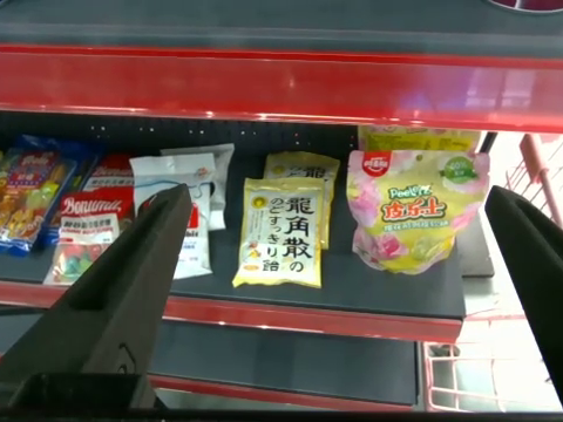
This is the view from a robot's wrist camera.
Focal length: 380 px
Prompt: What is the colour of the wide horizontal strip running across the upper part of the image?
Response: The wide horizontal strip is red.

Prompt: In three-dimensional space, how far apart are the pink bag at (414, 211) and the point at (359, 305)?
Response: 167 mm

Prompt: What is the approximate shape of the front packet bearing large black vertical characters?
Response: Roughly rectangular

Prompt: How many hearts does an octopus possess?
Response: An octopus possesses three hearts.

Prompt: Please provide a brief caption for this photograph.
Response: Packaged sweets on a store shelf

